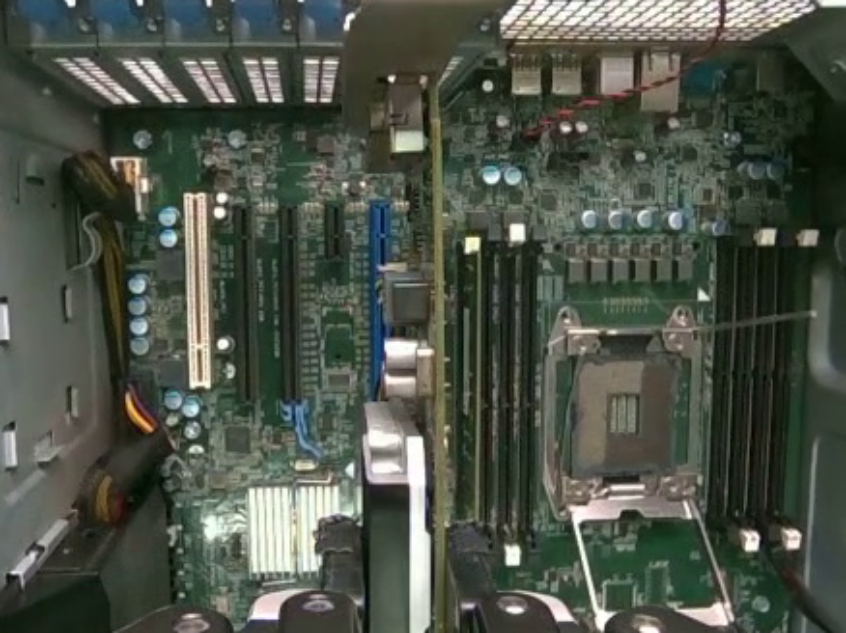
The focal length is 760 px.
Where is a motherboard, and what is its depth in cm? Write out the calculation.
Pixel: (624, 236)
Edge pixels: (132, 358), (803, 349)
Span in pixels = √((803 − 132)² + (358 − 349)²) = 671 px
Actual span ≈ 31.8 cm
Depth = focal length × actual span ÷ span in pixels = 760 × 31.8 ÷ 671 = 36.0 cm
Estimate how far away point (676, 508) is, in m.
0.359
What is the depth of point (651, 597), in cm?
37.4
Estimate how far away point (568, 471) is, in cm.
36.2
